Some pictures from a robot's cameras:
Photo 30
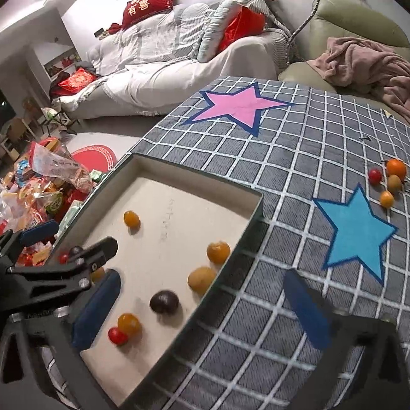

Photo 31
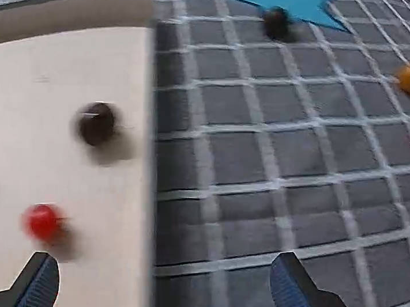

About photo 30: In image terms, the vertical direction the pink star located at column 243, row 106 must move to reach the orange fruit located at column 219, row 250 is down.
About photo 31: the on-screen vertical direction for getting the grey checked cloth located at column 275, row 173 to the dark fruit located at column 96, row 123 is up
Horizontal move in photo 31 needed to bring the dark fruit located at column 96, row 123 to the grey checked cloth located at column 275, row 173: right.
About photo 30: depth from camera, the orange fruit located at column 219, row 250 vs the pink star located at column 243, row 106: closer
